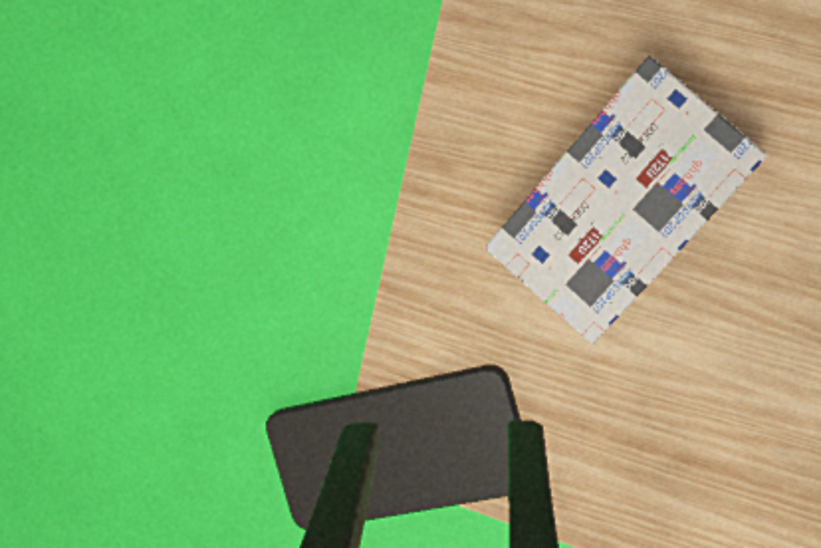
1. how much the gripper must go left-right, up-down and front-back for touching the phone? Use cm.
It's 4.1cm left, 23.9cm down and 28.6cm forward.
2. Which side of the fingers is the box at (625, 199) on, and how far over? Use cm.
Should be 6.7cm right.
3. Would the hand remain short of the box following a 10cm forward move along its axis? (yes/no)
Yes.
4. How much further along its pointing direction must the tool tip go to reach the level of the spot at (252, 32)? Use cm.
37.5cm in the pointing direction.
